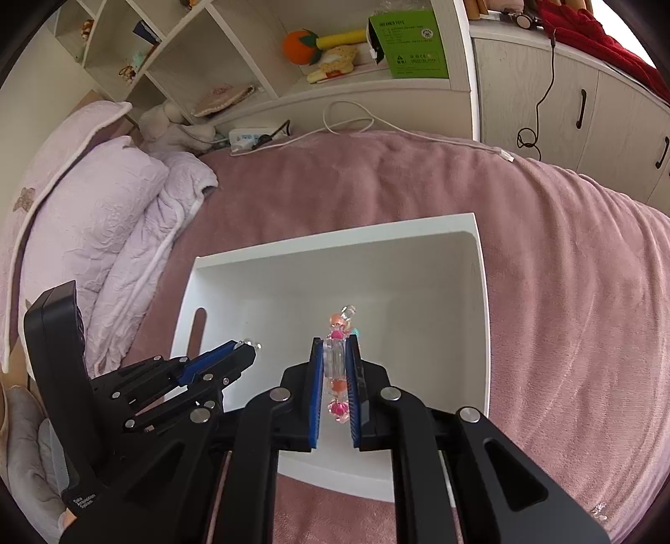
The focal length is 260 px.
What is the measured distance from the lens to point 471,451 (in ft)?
0.160

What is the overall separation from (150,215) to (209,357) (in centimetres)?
42.6

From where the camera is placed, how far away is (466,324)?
0.214m

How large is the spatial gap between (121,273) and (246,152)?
36.3 cm

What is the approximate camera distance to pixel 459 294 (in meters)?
0.227

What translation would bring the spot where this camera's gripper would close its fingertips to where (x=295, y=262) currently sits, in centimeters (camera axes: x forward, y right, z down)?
(9.2, -3.5, -5.1)

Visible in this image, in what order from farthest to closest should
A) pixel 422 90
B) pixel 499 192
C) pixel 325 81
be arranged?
pixel 325 81 → pixel 422 90 → pixel 499 192

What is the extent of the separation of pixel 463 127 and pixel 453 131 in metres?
0.023

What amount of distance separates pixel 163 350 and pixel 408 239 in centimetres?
43.8

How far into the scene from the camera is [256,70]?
0.370 m

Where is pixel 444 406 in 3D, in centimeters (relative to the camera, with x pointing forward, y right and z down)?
(19.3, 9.8, 11.4)

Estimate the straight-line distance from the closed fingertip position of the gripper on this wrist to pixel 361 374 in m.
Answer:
0.040

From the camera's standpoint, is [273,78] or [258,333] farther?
[273,78]

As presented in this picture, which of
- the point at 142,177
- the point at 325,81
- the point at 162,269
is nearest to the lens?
the point at 142,177

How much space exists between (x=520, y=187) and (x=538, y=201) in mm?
29

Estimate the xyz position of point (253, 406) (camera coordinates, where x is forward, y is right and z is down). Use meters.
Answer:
(0.071, -0.025, 0.040)

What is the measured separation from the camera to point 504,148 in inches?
23.42

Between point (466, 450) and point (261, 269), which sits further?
point (261, 269)

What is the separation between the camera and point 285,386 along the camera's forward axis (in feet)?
0.283

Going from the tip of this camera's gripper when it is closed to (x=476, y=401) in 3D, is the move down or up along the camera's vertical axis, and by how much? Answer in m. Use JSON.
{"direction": "down", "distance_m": 0.035}

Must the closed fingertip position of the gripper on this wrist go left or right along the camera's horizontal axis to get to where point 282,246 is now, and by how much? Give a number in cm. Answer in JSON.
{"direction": "left", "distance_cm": 4.6}

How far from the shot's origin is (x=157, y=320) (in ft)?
1.355

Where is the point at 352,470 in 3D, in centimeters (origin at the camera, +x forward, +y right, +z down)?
(12.5, 1.1, 11.7)

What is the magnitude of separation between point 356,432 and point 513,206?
28.4cm

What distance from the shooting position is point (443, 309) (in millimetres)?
231

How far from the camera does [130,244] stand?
39.9cm
